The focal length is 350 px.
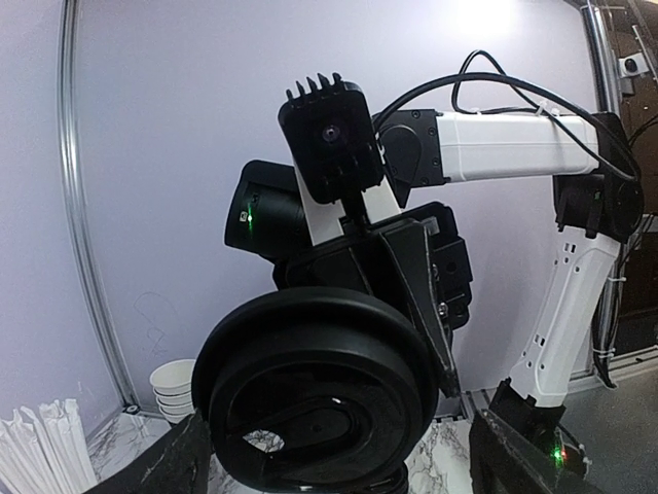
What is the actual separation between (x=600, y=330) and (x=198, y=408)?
68.2cm

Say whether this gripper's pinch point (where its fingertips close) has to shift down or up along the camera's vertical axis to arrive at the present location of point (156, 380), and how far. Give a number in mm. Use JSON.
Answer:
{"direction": "down", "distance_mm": 134}

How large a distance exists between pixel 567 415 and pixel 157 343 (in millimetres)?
784

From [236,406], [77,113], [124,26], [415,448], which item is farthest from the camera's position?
[77,113]

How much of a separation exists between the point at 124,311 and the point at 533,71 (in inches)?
35.39

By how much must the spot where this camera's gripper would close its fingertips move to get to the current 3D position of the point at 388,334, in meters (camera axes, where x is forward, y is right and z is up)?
(0.010, 0.015, 0.029)

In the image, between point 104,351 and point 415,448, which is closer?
point 415,448

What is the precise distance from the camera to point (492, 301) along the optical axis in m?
0.545

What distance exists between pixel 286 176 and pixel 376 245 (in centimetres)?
10.9

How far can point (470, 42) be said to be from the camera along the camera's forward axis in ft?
1.506

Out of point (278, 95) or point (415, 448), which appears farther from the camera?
point (278, 95)

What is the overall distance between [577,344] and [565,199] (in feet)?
0.512

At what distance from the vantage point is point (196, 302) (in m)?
0.608

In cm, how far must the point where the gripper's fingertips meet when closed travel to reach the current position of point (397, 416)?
1.9

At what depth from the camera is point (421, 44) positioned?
0.471 meters

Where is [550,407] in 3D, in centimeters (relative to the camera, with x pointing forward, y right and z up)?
(30.6, 23.6, -16.8)

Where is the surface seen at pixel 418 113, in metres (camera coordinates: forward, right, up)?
(0.233, 0.060, 0.101)

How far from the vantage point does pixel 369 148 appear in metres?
0.146

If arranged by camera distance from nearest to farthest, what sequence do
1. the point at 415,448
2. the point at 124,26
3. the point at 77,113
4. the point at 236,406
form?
1. the point at 236,406
2. the point at 415,448
3. the point at 124,26
4. the point at 77,113

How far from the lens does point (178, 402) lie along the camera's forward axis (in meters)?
0.431

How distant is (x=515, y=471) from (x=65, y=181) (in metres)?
0.814

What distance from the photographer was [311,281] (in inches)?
6.41

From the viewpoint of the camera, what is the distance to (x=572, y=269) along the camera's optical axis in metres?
0.301

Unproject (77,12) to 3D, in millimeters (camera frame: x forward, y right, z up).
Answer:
(507, -591, 552)

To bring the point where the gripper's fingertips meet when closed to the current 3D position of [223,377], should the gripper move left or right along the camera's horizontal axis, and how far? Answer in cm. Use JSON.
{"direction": "left", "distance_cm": 3.5}

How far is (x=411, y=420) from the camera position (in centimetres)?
9.8
